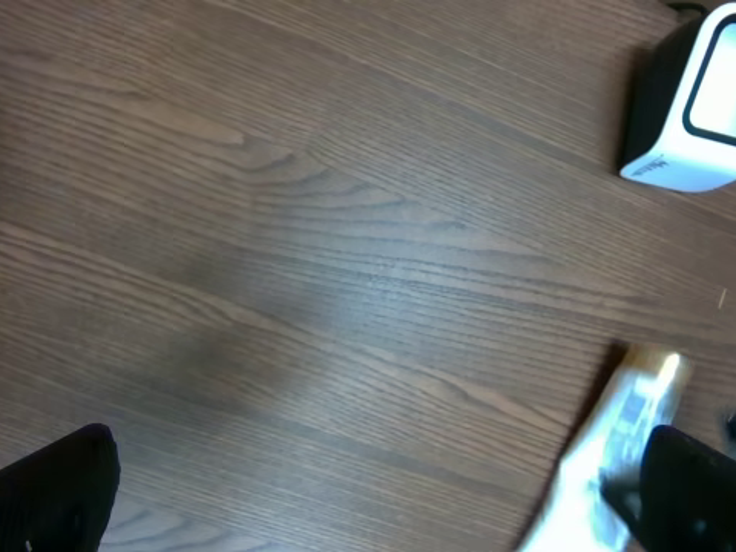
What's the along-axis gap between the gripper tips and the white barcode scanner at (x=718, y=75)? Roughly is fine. 0.32 m
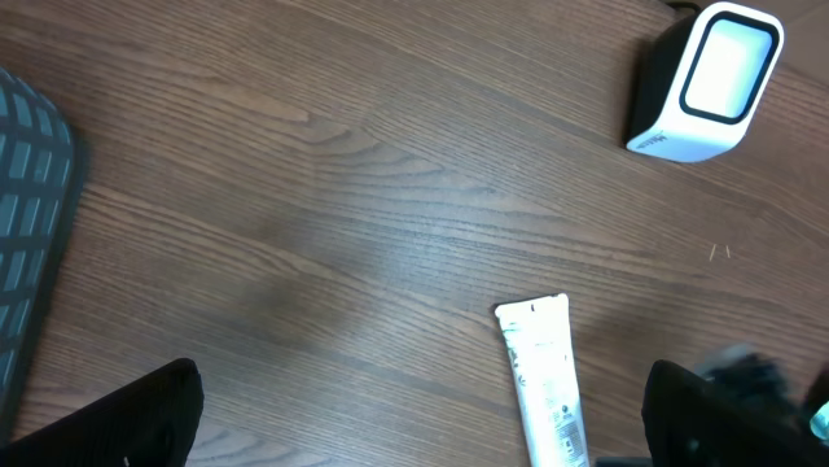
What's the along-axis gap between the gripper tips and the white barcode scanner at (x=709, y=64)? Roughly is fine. 0.32 m
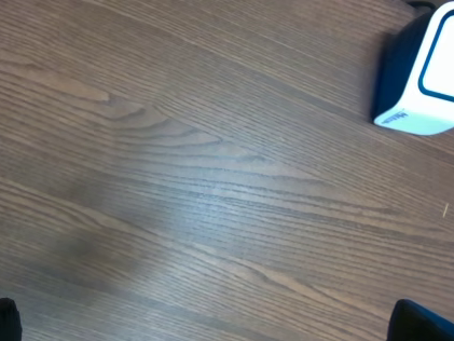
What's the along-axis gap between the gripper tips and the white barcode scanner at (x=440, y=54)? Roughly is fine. 0.32 m
